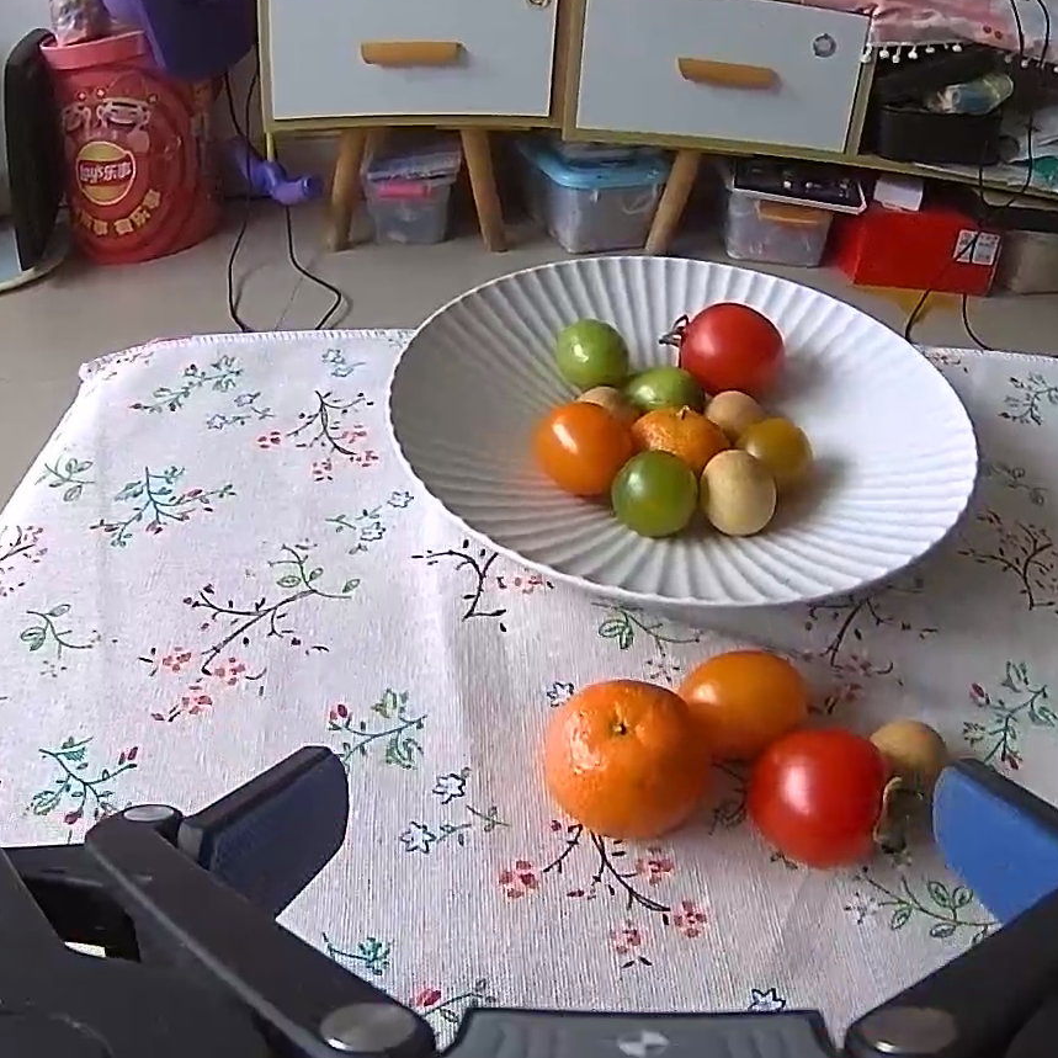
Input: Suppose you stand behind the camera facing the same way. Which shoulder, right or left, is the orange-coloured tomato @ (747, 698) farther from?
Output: left
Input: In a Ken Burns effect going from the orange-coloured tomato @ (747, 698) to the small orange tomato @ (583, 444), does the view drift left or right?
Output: left
